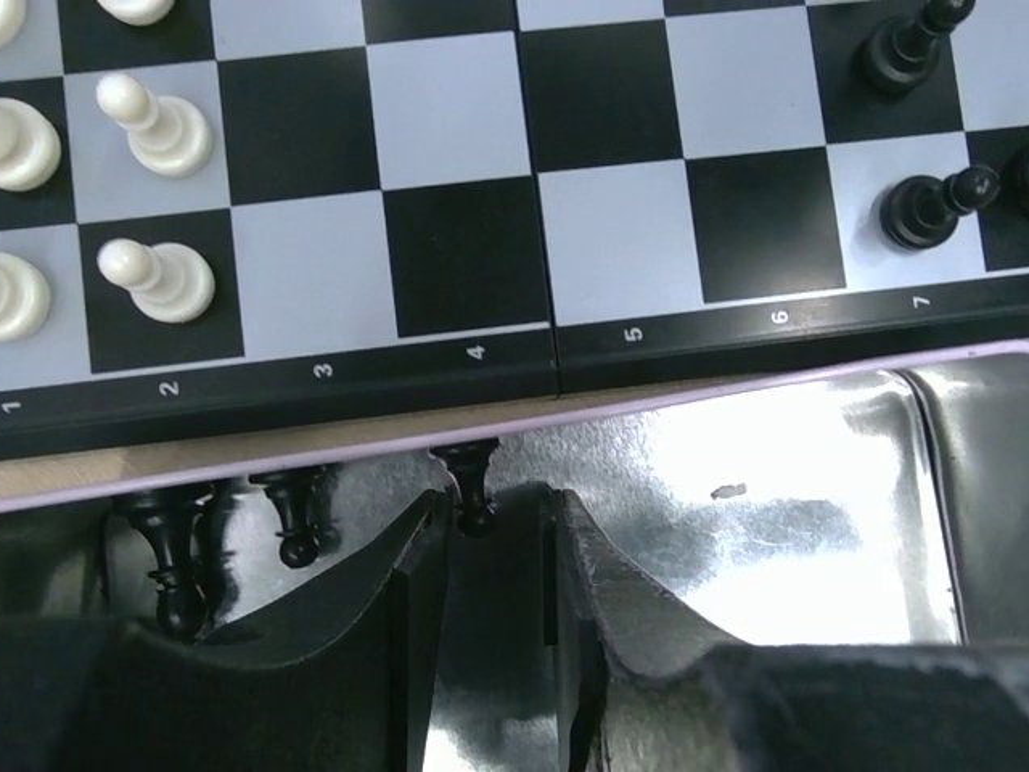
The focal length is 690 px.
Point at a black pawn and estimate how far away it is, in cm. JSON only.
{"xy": [928, 201], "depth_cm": 14.3}
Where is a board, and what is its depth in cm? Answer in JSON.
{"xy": [531, 197], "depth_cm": 14.6}
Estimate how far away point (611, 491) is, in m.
0.16
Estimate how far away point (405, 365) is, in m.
0.14
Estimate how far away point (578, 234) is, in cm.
14.6
